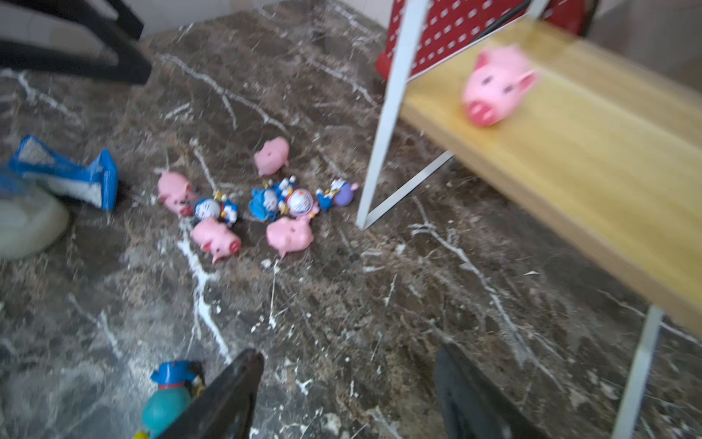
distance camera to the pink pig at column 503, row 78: 12.7 centimeters.
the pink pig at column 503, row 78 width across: 3.0 centimeters.
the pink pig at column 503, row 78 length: 4.6 centimeters.
